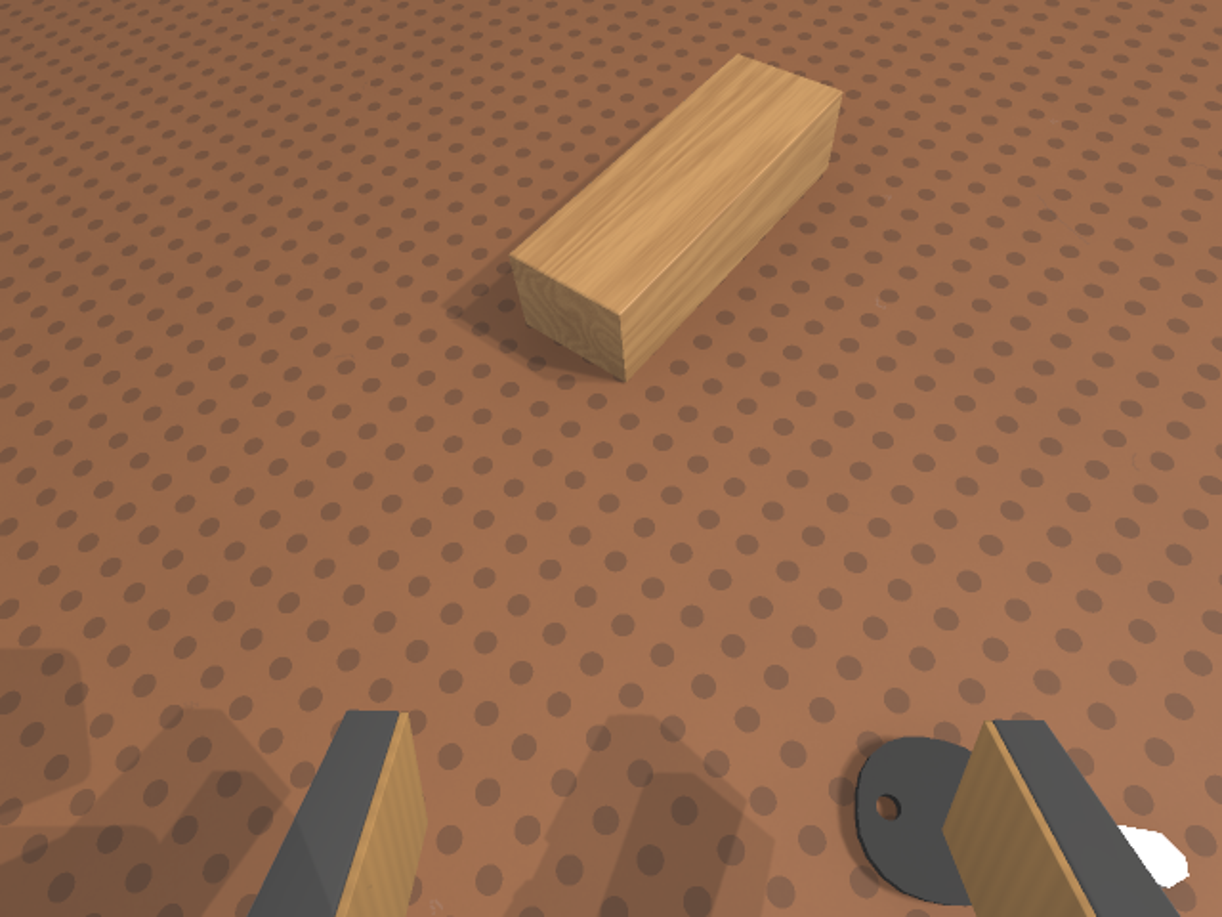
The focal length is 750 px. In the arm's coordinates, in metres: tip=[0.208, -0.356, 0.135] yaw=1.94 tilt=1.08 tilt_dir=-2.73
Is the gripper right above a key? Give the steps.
Key: pixel (921, 816)
Going straight down, the gripper lands at: (686, 813)
Error right in the picture ≈ 0.038 m
Error up in the picture ≈ -0.001 m
Picture right, in the arm's axes = (cos(yaw), sin(yaw)) = (cos(1.94), sin(1.94)) = (-0.361, 0.933)
Picture up, in the arm's axes = (-sin(yaw), cos(yaw)) = (-0.933, -0.361)
Move = error right * picture right + error up * picture up = 0.038 * (-0.361, 0.933) + (-0.001) * (-0.933, -0.361) = (-0.013, 0.036) m
New position = tip + move = (0.208, -0.356) + (-0.013, 0.036) = (0.195, -0.320) m
Distance to move = sqrt((-0.013)^2 + 0.036^2) = 0.038 m
Lined up (within 0.02 m)? 0.038 >= 0.02, so no
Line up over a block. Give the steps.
Block: pixel (674, 214)
Going straight down, the gripper lands at: (686, 813)
Error right in the picture ≈ 0.002 m
Error up in the picture ≈ 0.121 m
Picture right, in the arm's axes = (cos(yaw), sin(yaw)) = (cos(1.94), sin(1.94)) = (-0.361, 0.933)
Picture up, in the arm's axes = (-sin(yaw), cos(yaw)) = (-0.933, -0.361)
Move = error right * picture right + error up * picture up = 0.002 * (-0.361, 0.933) + 0.121 * (-0.933, -0.361) = (-0.114, -0.042) m
New position = tip + move = (0.208, -0.356) + (-0.114, -0.042) = (0.094, -0.398) m
Distance to move = sqrt((-0.114)^2 + (-0.042)^2) = 0.121 m
Lined up before the move (within 0.02 m)? 0.121 >= 0.02, so no
